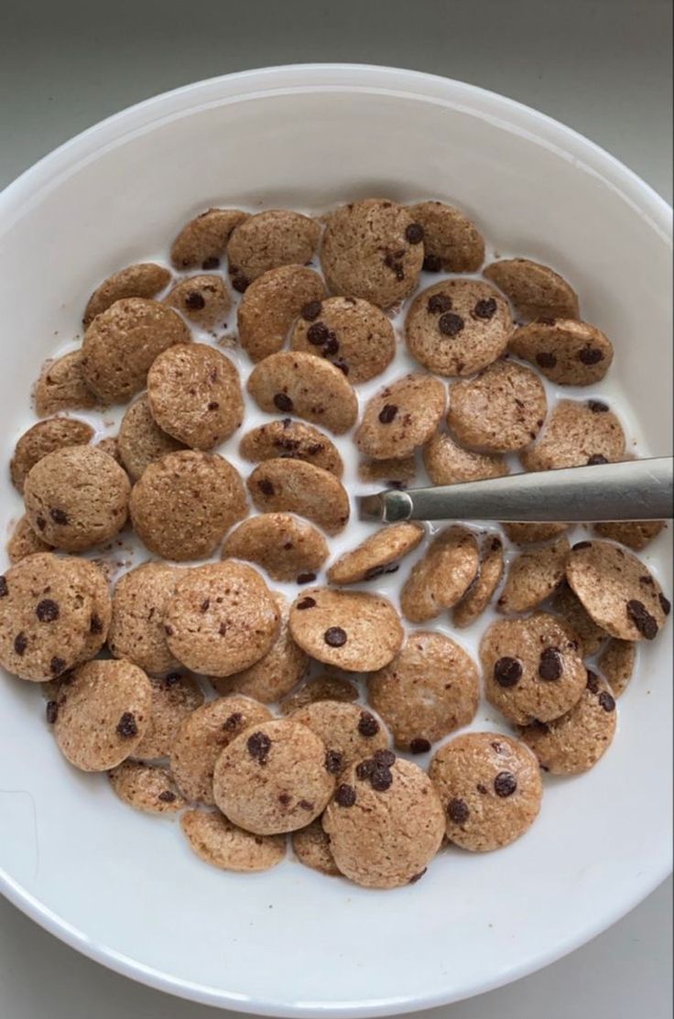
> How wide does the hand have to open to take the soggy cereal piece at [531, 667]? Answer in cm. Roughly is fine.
2 cm
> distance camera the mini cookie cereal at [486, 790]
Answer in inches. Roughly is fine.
10 in
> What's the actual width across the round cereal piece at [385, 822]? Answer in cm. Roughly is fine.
2 cm
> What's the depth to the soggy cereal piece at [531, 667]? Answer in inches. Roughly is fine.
10 in
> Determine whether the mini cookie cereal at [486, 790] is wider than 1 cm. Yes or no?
yes
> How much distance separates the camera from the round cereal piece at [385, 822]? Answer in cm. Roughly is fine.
24 cm
